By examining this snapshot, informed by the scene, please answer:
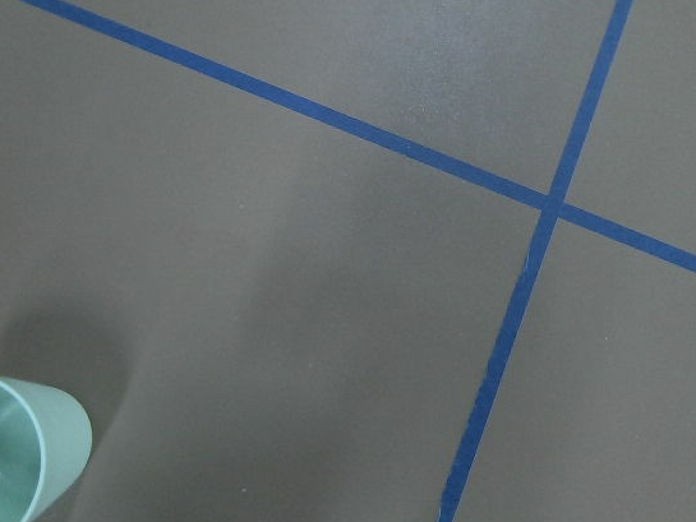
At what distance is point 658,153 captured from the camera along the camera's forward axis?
1.204ft

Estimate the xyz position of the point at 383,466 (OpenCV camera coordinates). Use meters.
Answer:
(0.020, 0.113, 0.326)

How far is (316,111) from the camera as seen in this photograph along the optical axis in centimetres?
35.8

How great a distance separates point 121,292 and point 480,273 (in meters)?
0.207

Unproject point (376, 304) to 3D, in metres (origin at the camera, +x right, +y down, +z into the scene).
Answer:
(0.016, 0.025, 0.340)

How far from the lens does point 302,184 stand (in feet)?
1.146

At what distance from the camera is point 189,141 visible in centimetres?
34.9

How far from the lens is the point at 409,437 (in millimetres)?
330

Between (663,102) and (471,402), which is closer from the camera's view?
(471,402)

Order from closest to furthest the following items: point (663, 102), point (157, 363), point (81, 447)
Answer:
point (81, 447)
point (157, 363)
point (663, 102)

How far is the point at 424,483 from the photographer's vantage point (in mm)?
326

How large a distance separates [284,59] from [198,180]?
0.093 meters

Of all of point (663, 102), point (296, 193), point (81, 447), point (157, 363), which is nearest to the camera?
point (81, 447)

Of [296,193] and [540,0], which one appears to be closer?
[296,193]

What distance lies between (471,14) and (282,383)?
259 millimetres

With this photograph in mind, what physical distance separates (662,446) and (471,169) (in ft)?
0.628

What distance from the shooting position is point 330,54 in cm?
36.5

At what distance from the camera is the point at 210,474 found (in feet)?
1.049

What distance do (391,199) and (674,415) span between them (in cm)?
20.4

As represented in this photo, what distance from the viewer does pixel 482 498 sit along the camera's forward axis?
1.073 feet

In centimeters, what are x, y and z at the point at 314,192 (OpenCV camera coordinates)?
(-2.0, -4.1, 34.9)

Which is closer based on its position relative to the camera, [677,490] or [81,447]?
[81,447]

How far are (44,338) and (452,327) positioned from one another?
229 mm
